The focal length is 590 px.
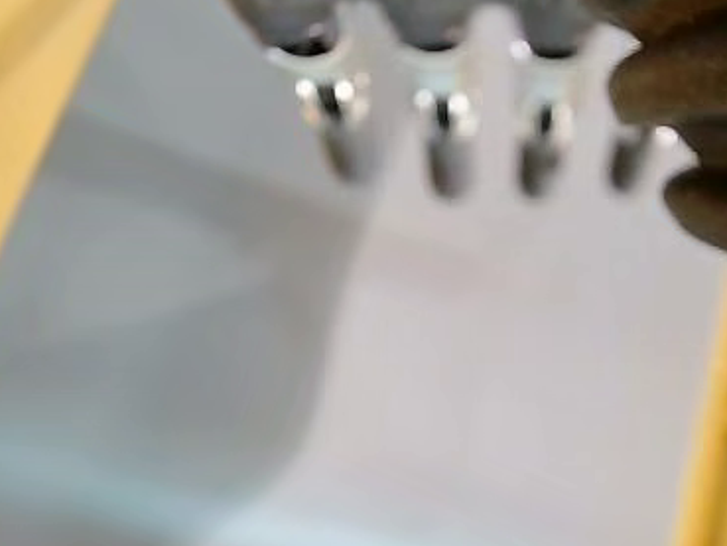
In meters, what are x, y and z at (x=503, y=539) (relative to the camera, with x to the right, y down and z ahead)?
(0.194, 0.371, 0.792)

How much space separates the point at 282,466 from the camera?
0.735 meters

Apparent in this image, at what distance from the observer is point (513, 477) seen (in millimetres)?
800

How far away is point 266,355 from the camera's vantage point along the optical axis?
2.418ft

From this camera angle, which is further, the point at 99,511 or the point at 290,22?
the point at 99,511

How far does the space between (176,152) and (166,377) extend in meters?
0.252

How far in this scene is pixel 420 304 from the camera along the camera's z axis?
2.560 ft

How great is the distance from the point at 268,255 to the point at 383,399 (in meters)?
0.227

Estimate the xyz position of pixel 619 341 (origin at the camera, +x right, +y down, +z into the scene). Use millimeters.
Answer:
(385, 103, 845)

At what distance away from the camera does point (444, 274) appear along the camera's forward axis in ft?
2.588

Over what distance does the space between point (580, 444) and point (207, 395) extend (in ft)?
1.681

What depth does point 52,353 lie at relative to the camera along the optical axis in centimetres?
69.1

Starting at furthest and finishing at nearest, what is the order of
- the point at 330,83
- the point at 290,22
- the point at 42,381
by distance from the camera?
the point at 42,381, the point at 330,83, the point at 290,22

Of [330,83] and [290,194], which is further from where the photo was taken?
[290,194]

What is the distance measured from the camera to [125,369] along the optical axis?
705mm

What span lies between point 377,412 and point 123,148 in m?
0.415

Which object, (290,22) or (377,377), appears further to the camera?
(377,377)

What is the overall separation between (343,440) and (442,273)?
248 millimetres

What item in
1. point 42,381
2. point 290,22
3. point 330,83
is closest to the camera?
point 290,22

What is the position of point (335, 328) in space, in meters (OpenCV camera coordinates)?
(-0.031, 0.070, 0.756)

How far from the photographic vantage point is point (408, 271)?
0.779 metres

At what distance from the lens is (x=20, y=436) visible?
681 millimetres

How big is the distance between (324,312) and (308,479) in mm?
206
